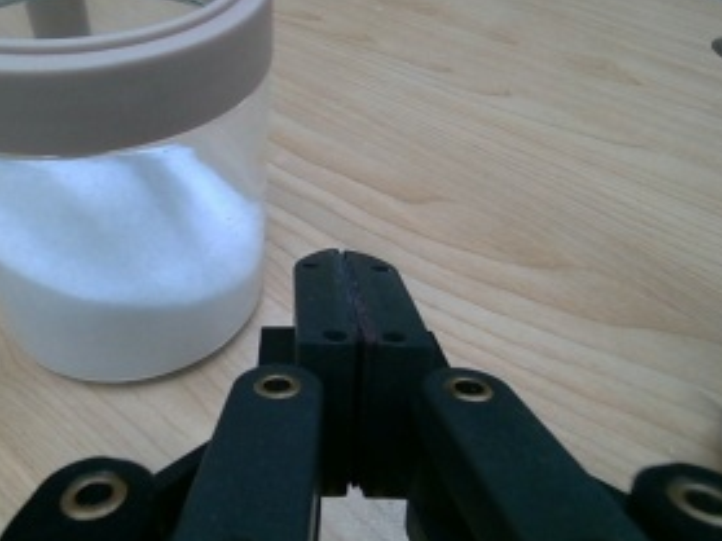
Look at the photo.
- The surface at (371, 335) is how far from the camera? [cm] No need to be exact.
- 8 cm
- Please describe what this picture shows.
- The picture shows a closed black robotic gripper above a light wood-grain surface, beside a clear container partly filled with a white substance.
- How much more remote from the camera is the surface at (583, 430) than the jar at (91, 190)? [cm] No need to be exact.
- 6 cm
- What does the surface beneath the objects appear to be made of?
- Light-coloured wood or wood-effect laminate
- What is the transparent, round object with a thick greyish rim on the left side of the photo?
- A jar of white granular material
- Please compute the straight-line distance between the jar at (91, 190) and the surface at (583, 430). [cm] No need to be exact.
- 14 cm
